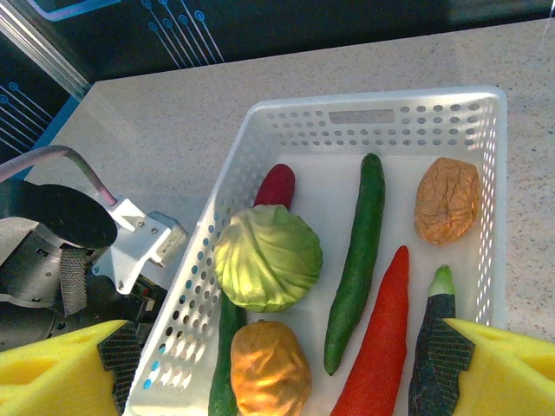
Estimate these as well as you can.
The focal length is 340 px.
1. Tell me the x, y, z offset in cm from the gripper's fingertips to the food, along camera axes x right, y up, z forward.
-1.1, -0.3, 19.1
